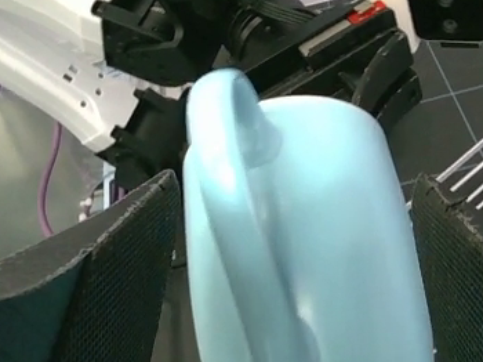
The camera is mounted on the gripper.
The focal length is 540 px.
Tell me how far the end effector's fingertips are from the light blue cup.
Around 0.040 meters to the light blue cup.
